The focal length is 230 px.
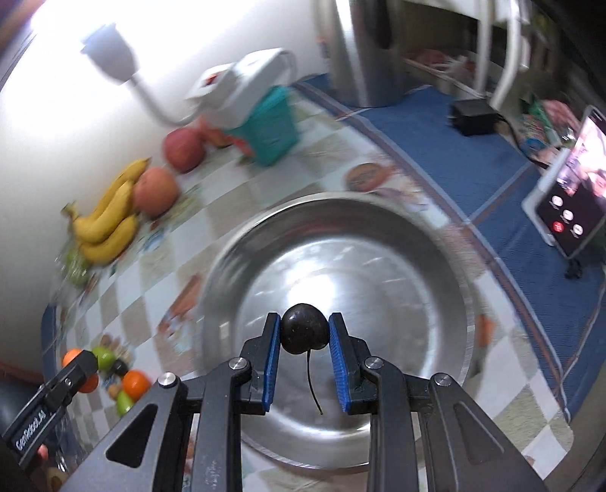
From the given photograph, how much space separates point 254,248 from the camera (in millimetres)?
215

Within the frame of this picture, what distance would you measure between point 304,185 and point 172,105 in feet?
0.970

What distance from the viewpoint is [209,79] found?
157 millimetres

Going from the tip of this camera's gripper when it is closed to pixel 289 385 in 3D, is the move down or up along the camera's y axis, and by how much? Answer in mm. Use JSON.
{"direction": "down", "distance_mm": 72}

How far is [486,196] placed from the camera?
19.0 cm

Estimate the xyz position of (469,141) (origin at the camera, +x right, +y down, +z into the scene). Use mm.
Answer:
(225, -159, 220)

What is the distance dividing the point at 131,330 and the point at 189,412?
0.888 feet

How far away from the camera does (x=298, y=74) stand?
1.160 ft

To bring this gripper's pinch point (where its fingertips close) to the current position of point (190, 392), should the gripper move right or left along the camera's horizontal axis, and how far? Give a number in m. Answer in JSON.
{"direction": "left", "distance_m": 0.039}

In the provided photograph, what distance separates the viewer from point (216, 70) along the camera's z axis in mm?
157

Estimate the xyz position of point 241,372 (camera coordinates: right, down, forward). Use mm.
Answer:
(-21, 38, 71)

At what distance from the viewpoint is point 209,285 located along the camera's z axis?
7.86 inches

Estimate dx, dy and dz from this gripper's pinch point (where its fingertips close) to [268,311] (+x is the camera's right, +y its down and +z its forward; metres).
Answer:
(-0.032, 0.011, 0.080)

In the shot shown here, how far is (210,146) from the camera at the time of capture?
33.4 centimetres

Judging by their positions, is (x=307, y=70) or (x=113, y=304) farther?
(x=307, y=70)

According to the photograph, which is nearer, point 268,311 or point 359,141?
point 268,311

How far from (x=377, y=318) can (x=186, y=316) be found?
0.196 m

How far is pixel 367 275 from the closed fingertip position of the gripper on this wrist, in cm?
9.2

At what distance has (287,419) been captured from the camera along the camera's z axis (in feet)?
0.542

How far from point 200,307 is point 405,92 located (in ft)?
1.381

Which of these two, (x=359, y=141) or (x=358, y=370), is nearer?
(x=358, y=370)

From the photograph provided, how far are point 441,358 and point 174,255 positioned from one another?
30.9 cm

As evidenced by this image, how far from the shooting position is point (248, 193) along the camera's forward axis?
269mm

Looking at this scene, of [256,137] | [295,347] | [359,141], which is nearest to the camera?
[295,347]

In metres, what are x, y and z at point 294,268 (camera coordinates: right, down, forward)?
(-0.007, 0.008, 0.217)

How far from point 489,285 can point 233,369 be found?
214 mm

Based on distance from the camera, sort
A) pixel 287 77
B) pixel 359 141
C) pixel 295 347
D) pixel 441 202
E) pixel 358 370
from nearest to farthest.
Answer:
pixel 358 370 → pixel 295 347 → pixel 441 202 → pixel 359 141 → pixel 287 77
